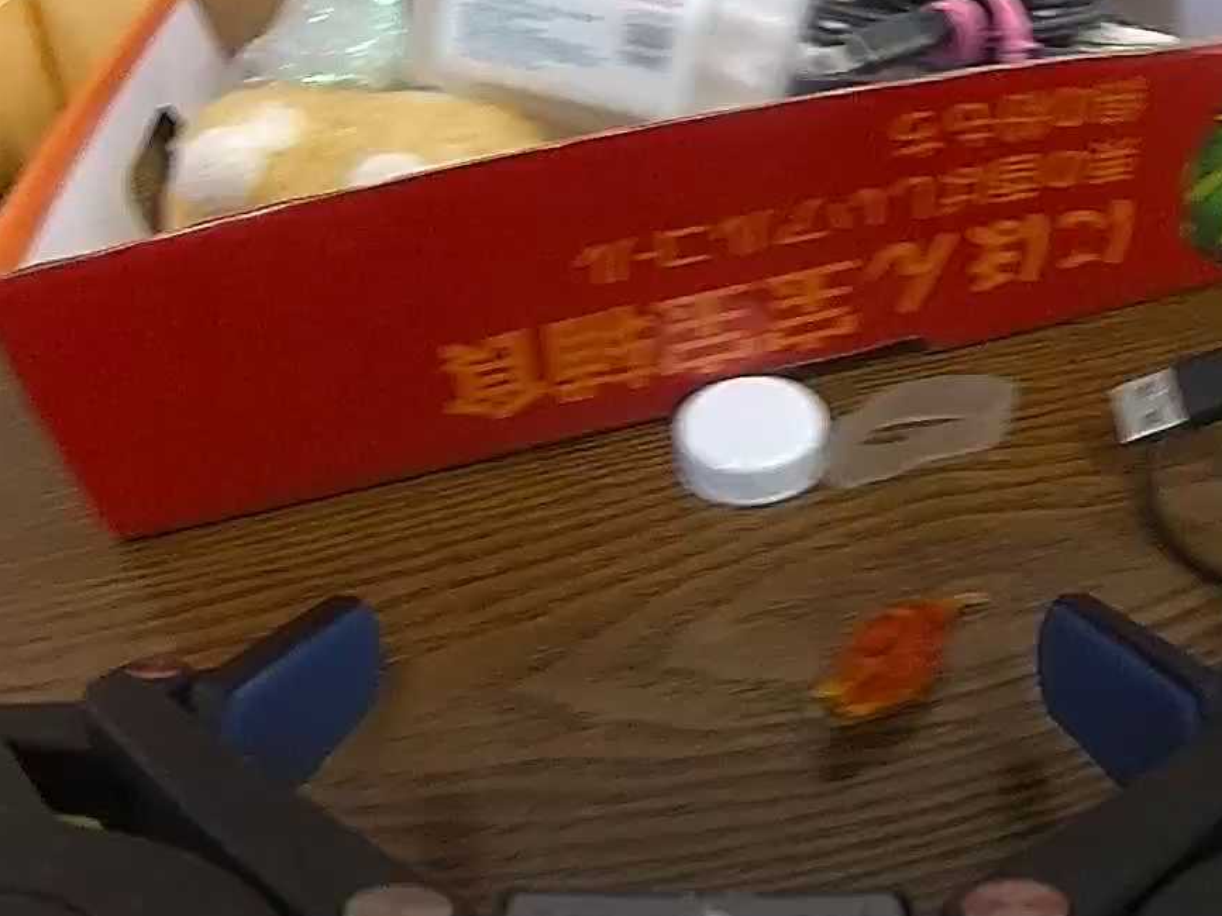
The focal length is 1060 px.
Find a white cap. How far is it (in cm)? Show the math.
Pixel: (754, 441)
Edge pixels: (671, 442), (829, 442)
Size in pixels = 829 - 671 = 158 px
Physical size: about 3.1 cm
Depth = focal length * physical size / size in pixels = 1060 * 3.1 / 158 = 20.8 cm
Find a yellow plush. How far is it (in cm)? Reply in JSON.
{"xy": [353, 145], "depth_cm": 20.7}
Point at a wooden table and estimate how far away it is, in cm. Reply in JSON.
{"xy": [578, 617], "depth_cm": 18.6}
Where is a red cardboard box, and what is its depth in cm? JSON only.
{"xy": [719, 265], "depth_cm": 20.3}
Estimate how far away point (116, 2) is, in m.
0.38
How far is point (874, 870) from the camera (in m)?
0.14
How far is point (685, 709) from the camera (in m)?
0.17
